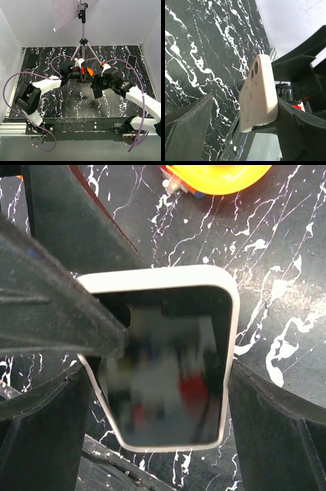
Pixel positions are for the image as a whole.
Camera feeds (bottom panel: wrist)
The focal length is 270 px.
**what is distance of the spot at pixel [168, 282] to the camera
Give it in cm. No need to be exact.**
10 cm.

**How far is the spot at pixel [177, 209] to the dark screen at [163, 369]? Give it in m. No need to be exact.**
0.22 m.

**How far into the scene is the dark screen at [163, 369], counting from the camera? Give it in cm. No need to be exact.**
13 cm.

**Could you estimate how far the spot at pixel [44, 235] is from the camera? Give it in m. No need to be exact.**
0.15 m.

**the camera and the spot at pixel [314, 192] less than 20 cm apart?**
No.

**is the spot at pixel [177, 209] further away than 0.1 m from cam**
Yes.

